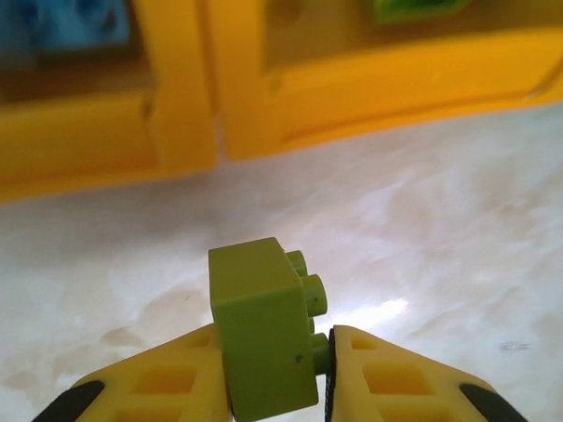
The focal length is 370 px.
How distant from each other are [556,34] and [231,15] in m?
0.089

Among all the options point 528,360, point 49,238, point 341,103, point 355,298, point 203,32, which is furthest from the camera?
point 528,360

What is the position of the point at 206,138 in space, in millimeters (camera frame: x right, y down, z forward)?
(-18, -18, 89)

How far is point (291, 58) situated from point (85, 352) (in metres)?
0.130

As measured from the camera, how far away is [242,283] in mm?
80

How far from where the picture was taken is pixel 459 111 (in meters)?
0.111

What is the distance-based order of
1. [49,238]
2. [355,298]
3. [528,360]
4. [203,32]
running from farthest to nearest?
1. [528,360]
2. [355,298]
3. [49,238]
4. [203,32]

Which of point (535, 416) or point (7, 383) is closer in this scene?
point (7, 383)

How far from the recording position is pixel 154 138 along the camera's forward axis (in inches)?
3.39

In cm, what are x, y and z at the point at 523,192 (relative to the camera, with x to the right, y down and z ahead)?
(10.8, -0.8, 16.3)

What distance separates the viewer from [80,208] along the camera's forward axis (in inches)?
4.92

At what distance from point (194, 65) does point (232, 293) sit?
47 millimetres

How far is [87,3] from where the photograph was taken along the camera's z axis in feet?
0.320

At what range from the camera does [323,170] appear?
141mm

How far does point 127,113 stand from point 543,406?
0.232 meters

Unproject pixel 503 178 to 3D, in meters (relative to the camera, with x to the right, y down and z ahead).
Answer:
(0.097, -0.014, 0.160)

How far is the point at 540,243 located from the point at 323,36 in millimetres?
136

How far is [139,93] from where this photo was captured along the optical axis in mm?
78

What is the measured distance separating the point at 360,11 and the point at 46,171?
11.4 centimetres

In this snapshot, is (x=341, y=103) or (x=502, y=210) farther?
(x=502, y=210)

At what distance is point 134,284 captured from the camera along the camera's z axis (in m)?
0.133

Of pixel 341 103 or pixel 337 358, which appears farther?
pixel 341 103

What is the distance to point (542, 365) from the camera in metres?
0.181
